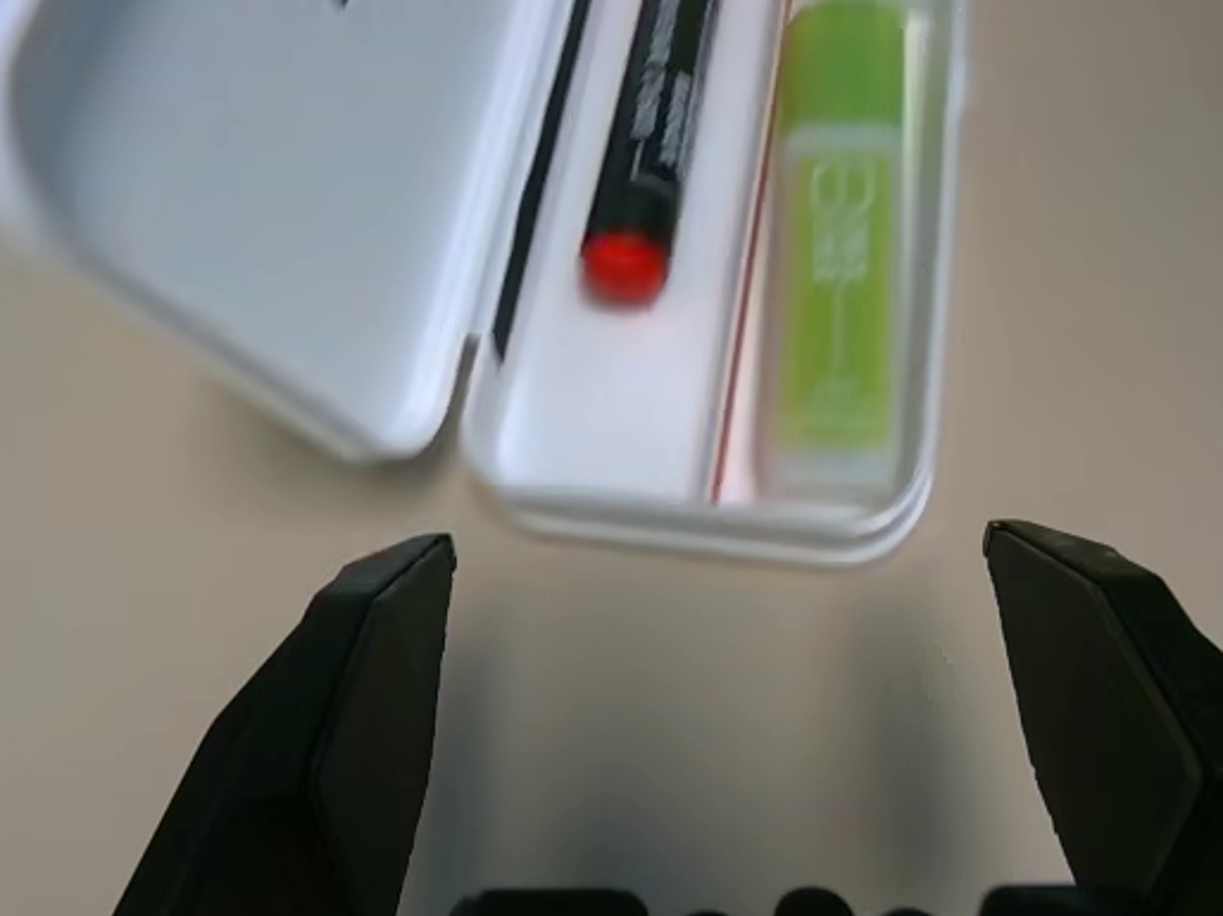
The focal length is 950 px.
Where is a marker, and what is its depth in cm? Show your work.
Position in the image: (634, 220)
Endpoints: (615, 117), (694, 133)
Apparent size = √((694 - 615)² + (133 - 117)²) = 81 px
True size ≈ 1.6 cm
Distance = focal length × true size / apparent size = 950 × 1.6 / 81 = 18.8 cm
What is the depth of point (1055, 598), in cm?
10.3
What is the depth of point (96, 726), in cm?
16.6
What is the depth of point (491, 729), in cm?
16.1
